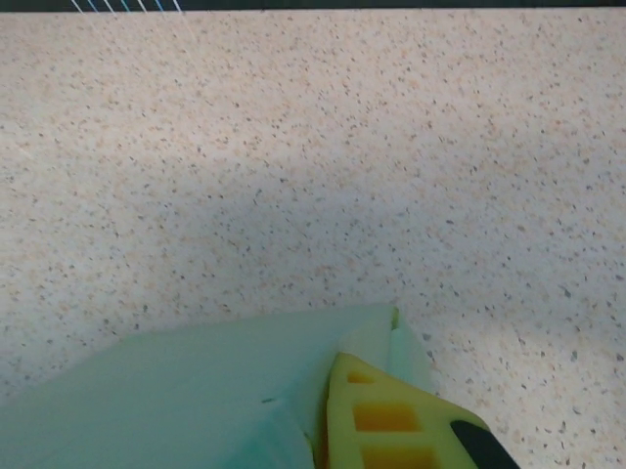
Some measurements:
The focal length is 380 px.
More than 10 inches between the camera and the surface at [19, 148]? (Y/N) Y
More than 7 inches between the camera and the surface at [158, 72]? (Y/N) Y
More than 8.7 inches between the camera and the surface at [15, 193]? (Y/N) Y
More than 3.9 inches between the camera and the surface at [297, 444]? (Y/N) N
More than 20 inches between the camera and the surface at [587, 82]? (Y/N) N
